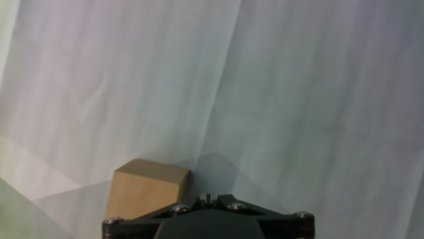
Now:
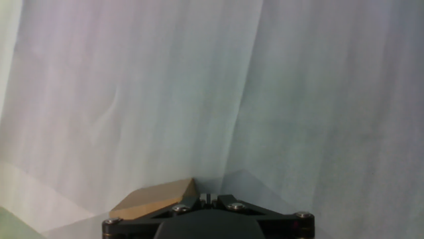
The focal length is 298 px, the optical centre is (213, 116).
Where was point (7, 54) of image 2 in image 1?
[6, 37]
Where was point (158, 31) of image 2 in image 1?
[145, 22]
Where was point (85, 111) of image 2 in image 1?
[75, 93]
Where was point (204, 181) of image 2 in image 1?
[181, 161]
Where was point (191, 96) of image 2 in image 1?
[172, 84]
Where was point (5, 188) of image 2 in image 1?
[0, 159]
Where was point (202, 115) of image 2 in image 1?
[182, 102]
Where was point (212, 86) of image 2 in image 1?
[192, 75]
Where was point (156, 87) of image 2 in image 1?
[141, 74]
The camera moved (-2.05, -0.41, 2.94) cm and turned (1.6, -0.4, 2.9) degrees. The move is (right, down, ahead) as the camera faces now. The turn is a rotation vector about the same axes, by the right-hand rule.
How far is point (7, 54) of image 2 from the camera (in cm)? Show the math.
In image 1: (6, 37)
Lens distortion: small
Corrected for the turn = (6, 37) rotated by (-1.6, 0.4, -2.9) degrees = (7, 57)
Disparity in y = 57 - 54 = 3 px, too small to triangulate
Estimated depth ~ 28.5 cm
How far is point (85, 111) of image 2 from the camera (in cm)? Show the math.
In image 1: (75, 93)
Lens distortion: small
Corrected for the turn = (75, 93) rotated by (-1.6, 0.4, -2.9) degrees = (77, 108)
Disparity in x = 77 - 85 = -8 px, too small to triangulate
Estimated depth ~ 28.5 cm
